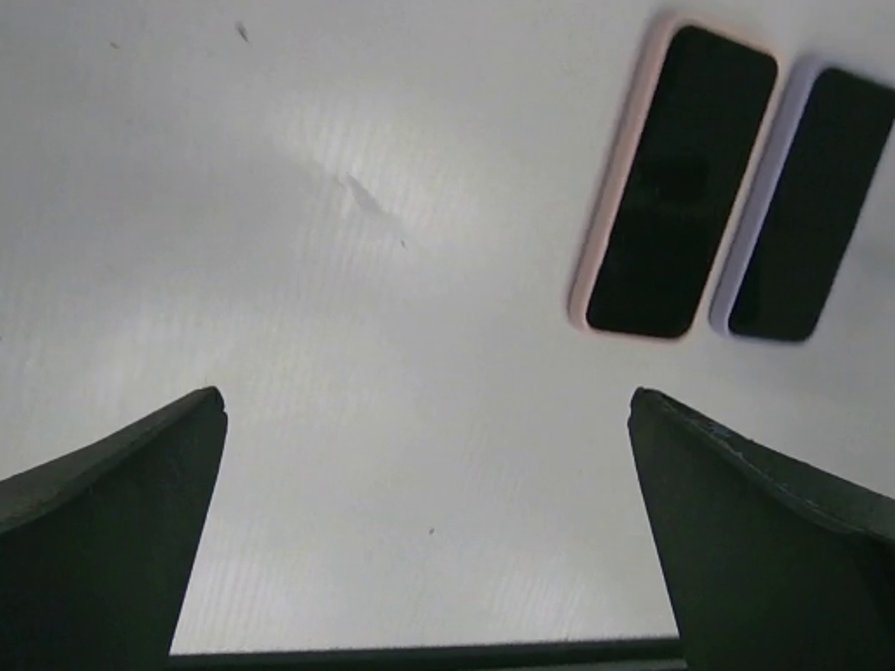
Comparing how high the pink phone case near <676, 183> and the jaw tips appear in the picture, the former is higher.
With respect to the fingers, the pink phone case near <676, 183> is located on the right.
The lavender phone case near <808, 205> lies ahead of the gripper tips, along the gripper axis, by 19.1 cm.
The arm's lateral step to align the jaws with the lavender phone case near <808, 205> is 19.8 cm right.
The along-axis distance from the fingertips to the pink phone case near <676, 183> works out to 17.0 cm.
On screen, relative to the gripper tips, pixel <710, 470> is lower.
